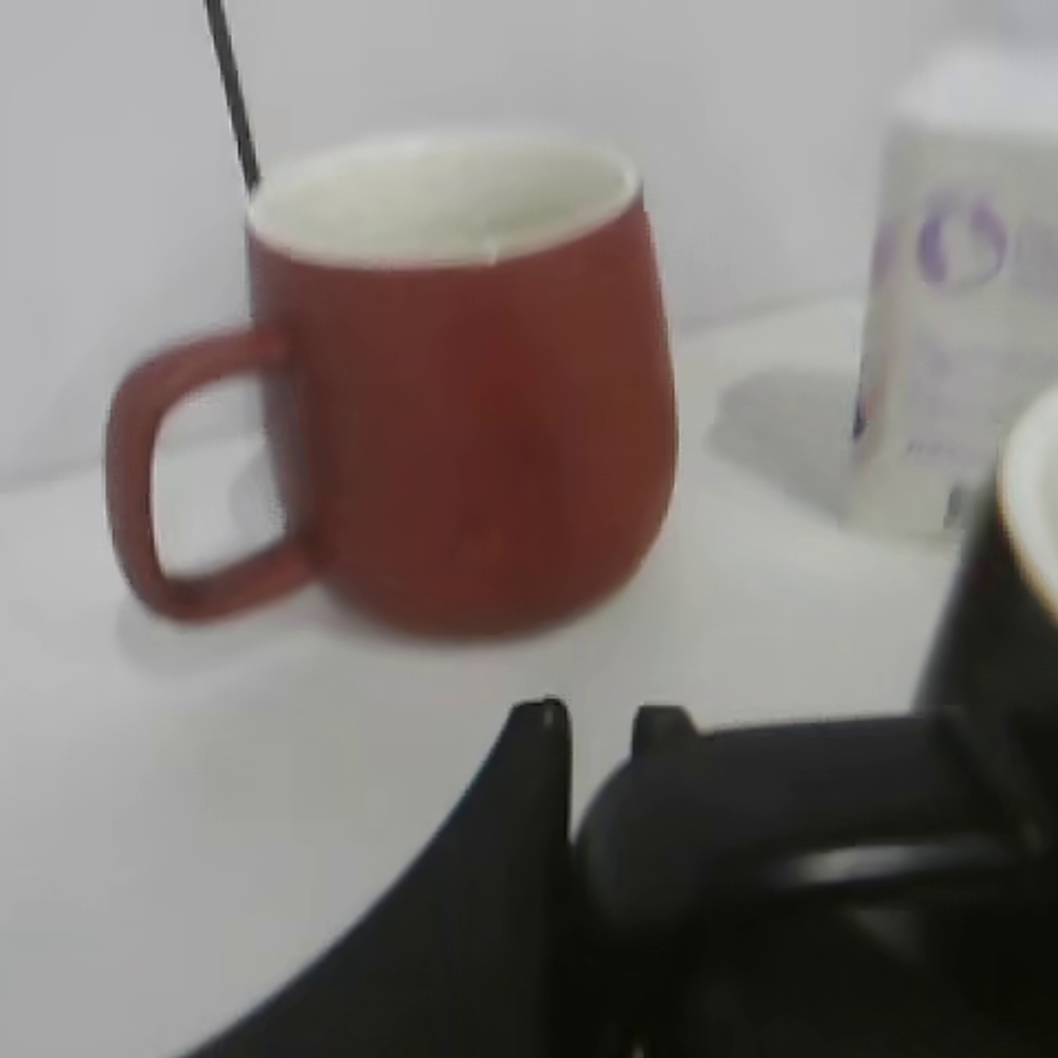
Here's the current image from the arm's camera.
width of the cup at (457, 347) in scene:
10.6 cm
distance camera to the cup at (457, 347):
18.9 cm
